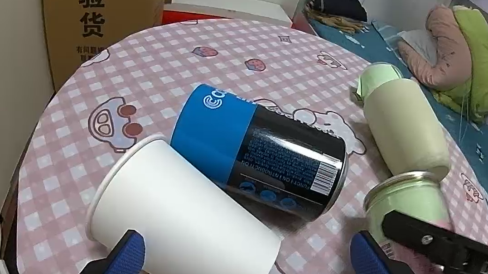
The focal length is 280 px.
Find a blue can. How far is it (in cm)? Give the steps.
Position in the image: (275, 160)
Opposite edges: (177, 120), (341, 186)
Apparent span = √((341 - 177)² + (186 - 120)²) = 177 px
Actual span ≈ 10.6 cm
Distance = focal length × actual span / apparent span = 280 × 10.6 / 177 = 16.8 cm
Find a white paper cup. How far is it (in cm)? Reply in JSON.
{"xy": [207, 247], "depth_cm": 11.8}
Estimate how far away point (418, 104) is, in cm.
24.4
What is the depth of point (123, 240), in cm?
9.8
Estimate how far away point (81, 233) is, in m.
0.155
